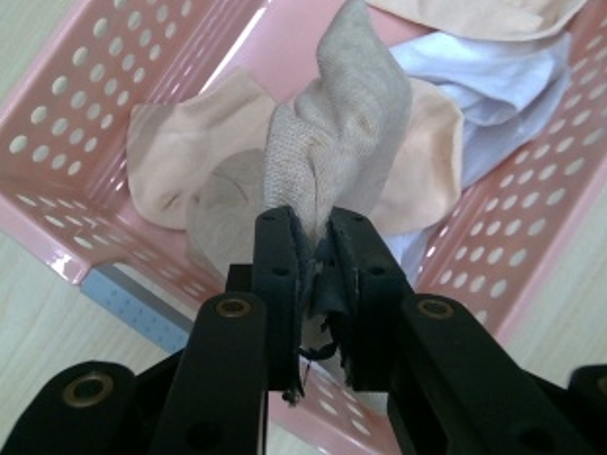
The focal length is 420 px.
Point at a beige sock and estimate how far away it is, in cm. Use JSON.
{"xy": [185, 135], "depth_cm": 23.4}
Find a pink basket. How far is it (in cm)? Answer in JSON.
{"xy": [139, 45], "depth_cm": 20.9}
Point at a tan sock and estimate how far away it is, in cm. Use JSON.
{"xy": [337, 135], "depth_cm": 12.3}
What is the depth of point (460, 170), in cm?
20.9
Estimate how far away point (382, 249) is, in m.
0.089
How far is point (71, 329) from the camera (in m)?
0.240
